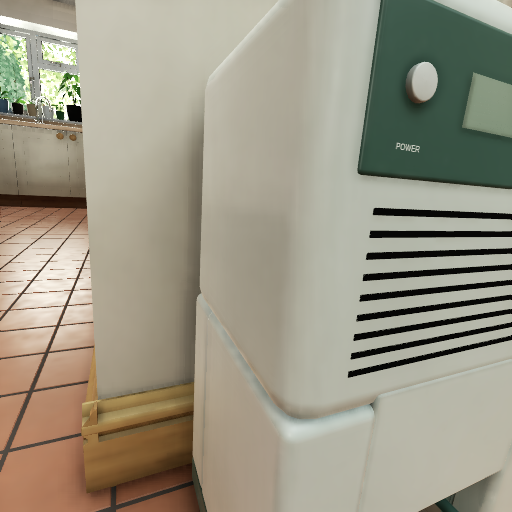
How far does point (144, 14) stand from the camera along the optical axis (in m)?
0.345

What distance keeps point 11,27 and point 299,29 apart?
17.346 feet

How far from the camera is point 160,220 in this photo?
1.326 ft

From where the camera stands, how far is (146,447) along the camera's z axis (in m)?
0.454

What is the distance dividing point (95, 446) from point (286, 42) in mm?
514

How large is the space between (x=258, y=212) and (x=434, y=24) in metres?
0.133

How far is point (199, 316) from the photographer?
0.384 metres

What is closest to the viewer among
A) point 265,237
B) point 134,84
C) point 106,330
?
point 265,237

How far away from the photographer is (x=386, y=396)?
0.695 feet

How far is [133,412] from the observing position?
437mm

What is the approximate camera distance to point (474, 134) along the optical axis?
7.11 inches

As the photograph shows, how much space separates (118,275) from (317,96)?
34.1 centimetres

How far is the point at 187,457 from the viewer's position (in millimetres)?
487

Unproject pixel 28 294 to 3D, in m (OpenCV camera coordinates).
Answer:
(-0.814, 0.138, 1.102)

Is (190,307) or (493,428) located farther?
(190,307)

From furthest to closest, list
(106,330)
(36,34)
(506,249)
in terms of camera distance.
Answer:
1. (36,34)
2. (106,330)
3. (506,249)

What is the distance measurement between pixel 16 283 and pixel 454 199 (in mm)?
1465

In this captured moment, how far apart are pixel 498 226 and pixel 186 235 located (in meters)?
0.336

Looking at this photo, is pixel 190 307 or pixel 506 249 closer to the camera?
pixel 506 249

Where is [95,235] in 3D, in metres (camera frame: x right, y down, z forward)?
(-0.197, -0.025, 0.378)

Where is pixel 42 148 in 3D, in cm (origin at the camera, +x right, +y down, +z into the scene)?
(-235.5, -118.6, 340.0)

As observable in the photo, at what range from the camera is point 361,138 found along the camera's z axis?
15.3cm

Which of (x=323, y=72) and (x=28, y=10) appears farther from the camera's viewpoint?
(x=28, y=10)
